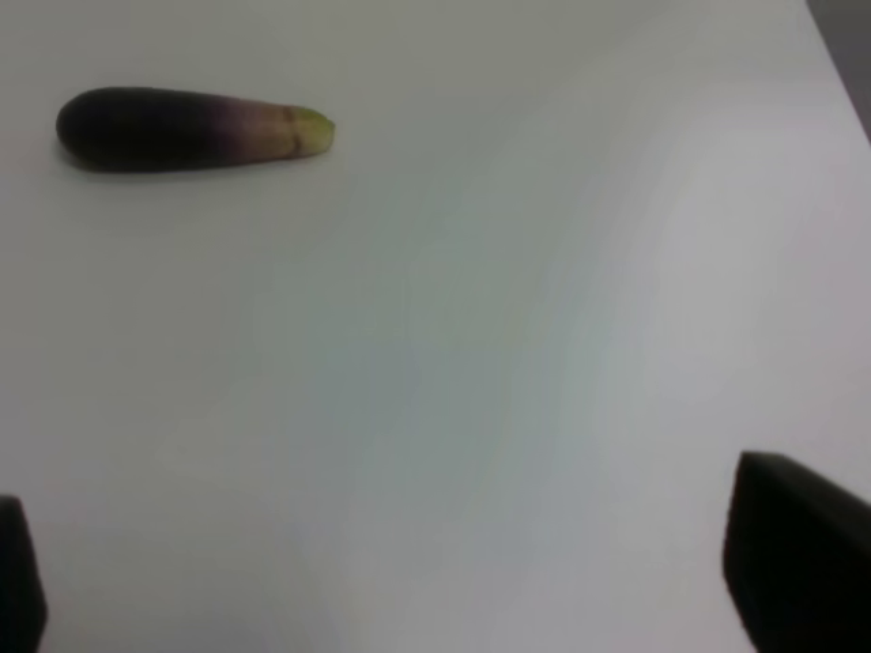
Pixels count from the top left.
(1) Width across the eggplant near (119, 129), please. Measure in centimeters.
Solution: 4.2 centimeters.
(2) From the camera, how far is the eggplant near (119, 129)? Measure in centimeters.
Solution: 46.7 centimeters.
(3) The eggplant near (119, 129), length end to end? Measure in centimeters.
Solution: 15.5 centimeters.
